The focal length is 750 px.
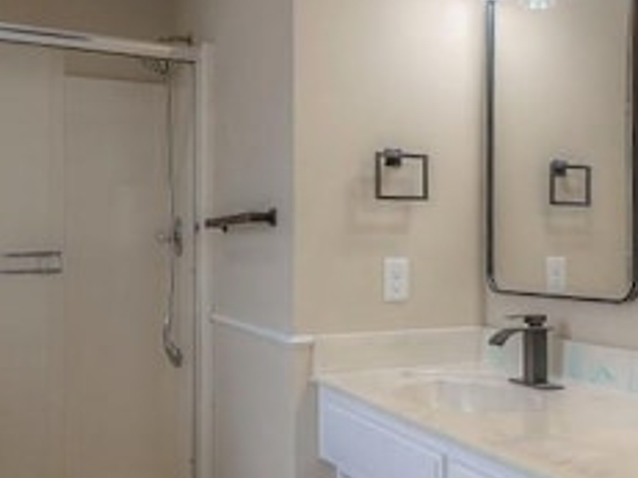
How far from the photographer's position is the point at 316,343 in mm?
2088

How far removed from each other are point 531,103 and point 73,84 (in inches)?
87.7

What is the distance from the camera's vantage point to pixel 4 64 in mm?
3401

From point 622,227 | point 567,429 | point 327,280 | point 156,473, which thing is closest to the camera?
point 567,429

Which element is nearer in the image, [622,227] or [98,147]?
[622,227]

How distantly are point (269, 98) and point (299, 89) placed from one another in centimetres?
22

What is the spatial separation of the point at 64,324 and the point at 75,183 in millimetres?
629

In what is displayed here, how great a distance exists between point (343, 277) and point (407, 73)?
0.63 meters

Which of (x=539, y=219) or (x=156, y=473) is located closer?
(x=539, y=219)

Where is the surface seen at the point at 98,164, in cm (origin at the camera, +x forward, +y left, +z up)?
(353, 97, 33)

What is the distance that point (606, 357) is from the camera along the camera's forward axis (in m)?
1.78

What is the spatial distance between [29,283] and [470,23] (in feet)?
7.30

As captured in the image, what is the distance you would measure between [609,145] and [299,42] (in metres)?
0.87

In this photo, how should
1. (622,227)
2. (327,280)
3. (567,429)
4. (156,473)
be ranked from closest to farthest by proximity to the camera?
(567,429)
(622,227)
(327,280)
(156,473)

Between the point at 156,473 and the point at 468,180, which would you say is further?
the point at 156,473

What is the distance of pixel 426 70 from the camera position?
87.8 inches

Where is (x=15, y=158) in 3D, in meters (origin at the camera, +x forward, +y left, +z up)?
(3.42, 1.28, 0.34)

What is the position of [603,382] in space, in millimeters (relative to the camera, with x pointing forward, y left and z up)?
(1784, -710, -356)

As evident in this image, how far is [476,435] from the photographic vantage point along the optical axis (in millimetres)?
1368

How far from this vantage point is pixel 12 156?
11.2ft

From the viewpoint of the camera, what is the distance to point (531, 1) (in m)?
2.03

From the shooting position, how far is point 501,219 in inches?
86.8

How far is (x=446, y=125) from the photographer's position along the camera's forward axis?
2.25 metres
